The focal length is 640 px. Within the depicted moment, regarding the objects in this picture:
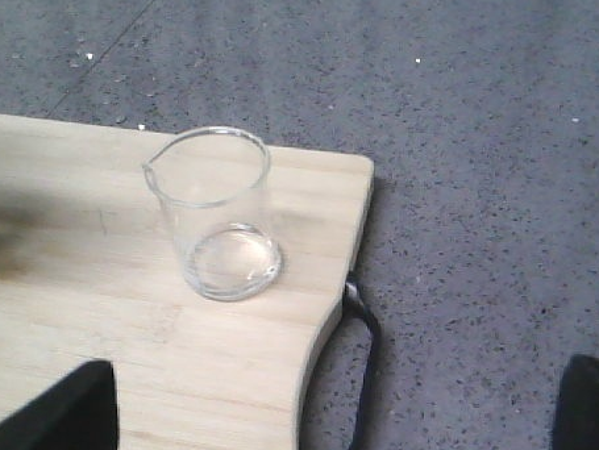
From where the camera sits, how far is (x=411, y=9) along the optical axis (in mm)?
502

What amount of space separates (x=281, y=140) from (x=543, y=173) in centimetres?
15.4

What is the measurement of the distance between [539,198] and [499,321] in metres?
0.09

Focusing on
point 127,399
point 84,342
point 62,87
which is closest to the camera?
point 127,399

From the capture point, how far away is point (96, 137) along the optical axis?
1.219 feet

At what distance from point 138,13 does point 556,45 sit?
316mm

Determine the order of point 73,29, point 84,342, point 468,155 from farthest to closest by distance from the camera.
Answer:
point 73,29, point 468,155, point 84,342

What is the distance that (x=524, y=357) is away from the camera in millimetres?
270

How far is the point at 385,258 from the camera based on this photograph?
31.6 centimetres

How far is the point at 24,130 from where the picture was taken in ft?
1.24

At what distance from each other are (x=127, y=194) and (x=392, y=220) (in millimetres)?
137

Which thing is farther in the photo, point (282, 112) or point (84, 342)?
point (282, 112)

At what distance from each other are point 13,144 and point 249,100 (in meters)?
0.14

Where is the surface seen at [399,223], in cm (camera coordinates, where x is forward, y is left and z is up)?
(33.3, -5.2, 0.1)

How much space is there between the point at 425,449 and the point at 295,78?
0.899 ft

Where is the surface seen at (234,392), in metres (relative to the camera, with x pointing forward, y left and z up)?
(0.248, 0.024, -0.064)

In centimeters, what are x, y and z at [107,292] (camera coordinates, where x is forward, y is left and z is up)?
(28.9, 8.3, -3.0)

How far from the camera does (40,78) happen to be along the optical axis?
1.486 ft

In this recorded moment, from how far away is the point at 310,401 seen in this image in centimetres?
26.2

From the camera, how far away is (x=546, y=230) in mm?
322

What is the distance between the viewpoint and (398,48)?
461 mm

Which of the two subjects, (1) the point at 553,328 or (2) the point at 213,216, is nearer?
(2) the point at 213,216
